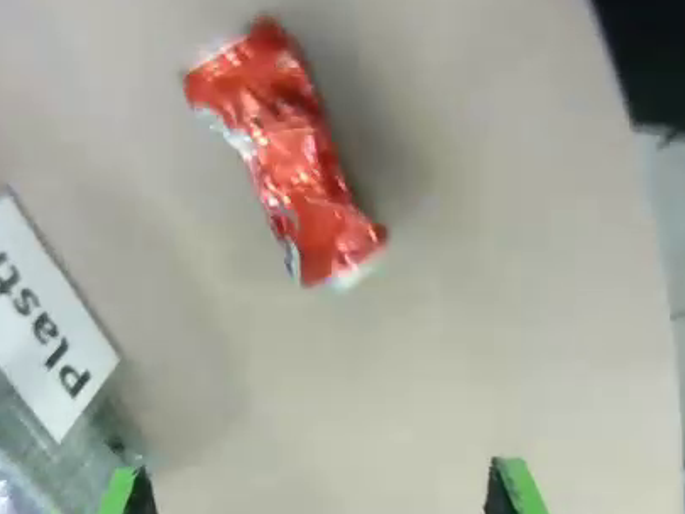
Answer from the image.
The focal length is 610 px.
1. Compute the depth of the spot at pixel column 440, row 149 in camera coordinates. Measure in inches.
12.7
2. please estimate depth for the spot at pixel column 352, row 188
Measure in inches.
12.6
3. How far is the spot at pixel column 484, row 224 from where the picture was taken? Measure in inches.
13.2
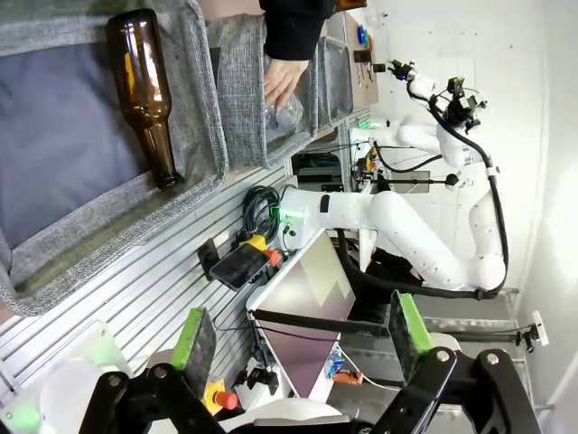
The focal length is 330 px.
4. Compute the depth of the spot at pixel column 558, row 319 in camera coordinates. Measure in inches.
86.8
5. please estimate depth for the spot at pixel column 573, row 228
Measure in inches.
83.0
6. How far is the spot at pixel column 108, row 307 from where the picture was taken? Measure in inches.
17.8
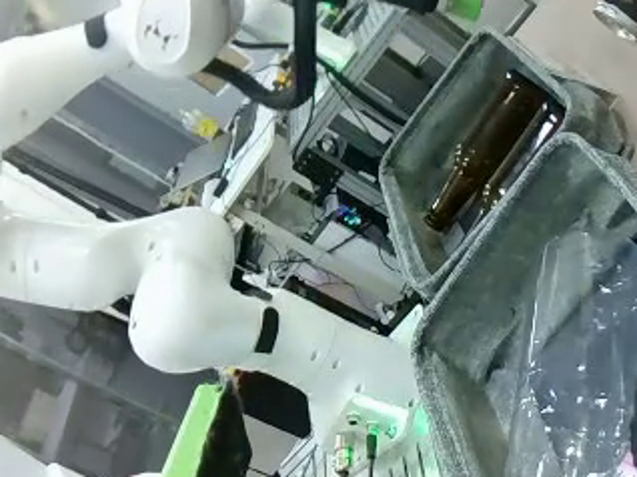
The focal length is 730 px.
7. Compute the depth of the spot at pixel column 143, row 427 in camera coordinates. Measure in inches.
135.1
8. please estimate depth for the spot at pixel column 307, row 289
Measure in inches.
102.1
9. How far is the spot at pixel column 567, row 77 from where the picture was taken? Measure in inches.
25.0
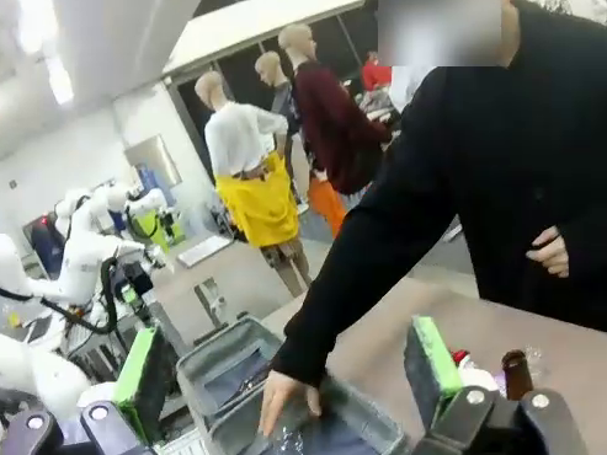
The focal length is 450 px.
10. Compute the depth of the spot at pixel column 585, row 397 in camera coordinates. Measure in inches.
19.8
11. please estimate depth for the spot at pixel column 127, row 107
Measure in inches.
197.9
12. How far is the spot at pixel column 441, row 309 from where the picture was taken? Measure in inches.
34.6
